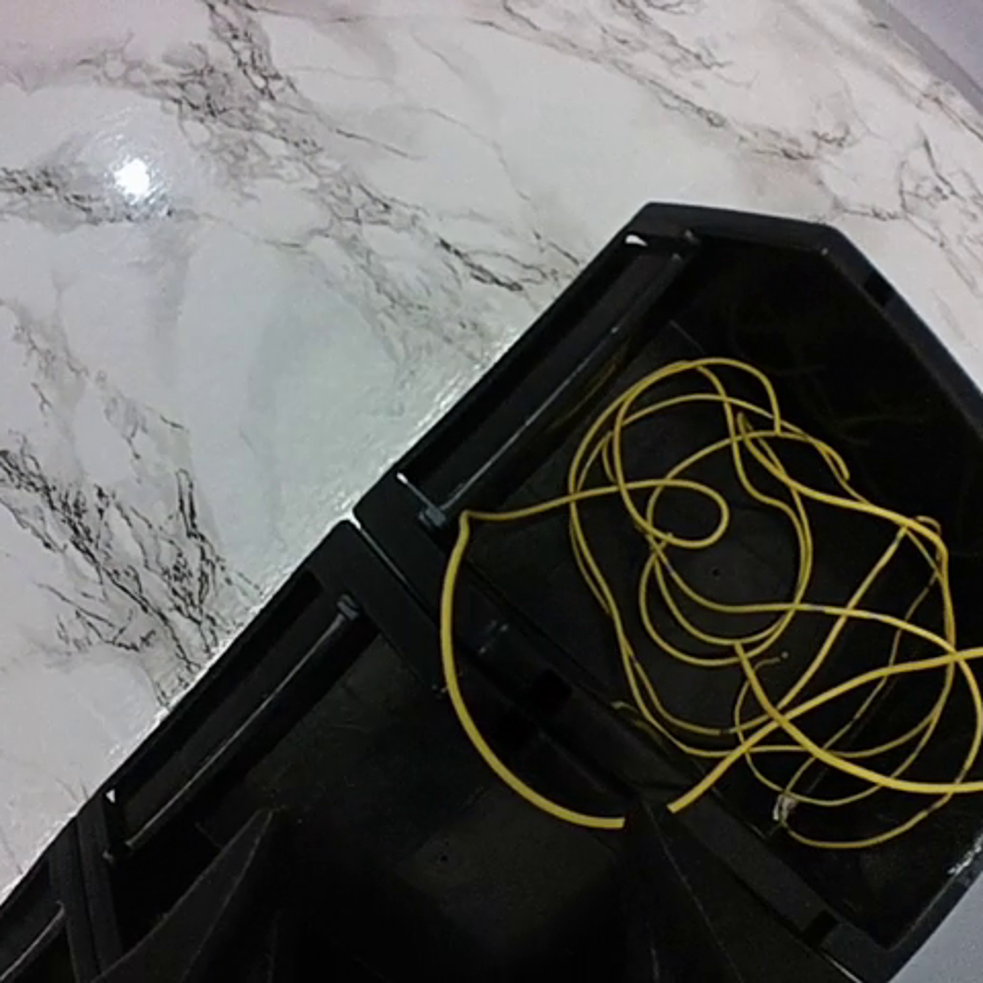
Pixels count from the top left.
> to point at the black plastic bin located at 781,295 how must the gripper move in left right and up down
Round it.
Right: 8 cm, up: 6 cm.
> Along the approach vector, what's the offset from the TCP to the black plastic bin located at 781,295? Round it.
10 cm.
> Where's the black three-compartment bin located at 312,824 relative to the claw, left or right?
Left.
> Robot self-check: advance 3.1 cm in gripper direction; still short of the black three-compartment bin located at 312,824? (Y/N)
Y.
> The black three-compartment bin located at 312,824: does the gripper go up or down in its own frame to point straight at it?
Down.
